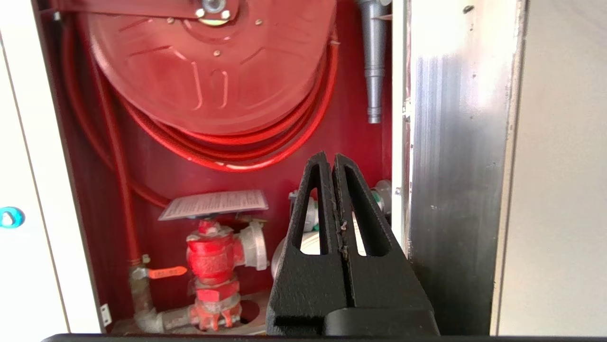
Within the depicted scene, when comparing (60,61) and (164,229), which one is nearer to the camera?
(60,61)

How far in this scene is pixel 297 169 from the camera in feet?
2.357

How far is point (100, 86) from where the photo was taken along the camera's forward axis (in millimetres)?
543

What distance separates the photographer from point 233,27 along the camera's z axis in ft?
1.567

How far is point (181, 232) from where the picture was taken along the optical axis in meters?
0.696

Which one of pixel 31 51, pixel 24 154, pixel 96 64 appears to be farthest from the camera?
pixel 24 154

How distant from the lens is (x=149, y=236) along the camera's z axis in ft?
2.188

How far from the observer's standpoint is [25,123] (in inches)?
24.87

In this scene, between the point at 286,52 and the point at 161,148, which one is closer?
the point at 286,52

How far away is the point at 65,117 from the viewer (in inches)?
20.68

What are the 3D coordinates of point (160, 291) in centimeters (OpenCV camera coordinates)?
(-33.0, 26.9, 68.6)

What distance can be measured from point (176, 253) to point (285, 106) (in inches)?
16.56

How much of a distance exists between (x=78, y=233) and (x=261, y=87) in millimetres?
381

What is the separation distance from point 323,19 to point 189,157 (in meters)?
0.330

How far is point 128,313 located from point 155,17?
591mm

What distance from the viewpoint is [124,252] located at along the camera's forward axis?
2.026ft

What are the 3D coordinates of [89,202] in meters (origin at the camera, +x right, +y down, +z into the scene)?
(-0.407, 0.058, 0.572)

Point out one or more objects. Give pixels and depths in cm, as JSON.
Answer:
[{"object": "valve", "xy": [214, 257], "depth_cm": 60.0}, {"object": "inspection card", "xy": [214, 204], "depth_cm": 59.2}]
